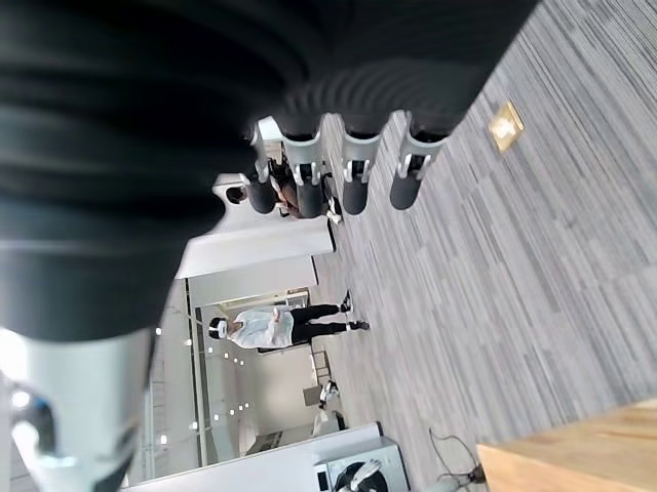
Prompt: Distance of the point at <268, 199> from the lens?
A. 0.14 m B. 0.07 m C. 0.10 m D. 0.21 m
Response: D. 0.21 m

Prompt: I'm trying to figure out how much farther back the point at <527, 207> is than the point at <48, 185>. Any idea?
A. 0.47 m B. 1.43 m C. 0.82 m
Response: C. 0.82 m

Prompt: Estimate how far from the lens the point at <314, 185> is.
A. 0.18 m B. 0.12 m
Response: A. 0.18 m

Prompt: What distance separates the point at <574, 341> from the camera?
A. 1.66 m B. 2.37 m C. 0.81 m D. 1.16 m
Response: C. 0.81 m

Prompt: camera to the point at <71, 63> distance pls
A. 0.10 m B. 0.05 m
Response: B. 0.05 m

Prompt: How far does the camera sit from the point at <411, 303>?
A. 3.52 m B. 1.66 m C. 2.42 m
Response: B. 1.66 m

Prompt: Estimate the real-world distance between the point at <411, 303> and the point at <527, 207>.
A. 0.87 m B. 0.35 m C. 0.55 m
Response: A. 0.87 m

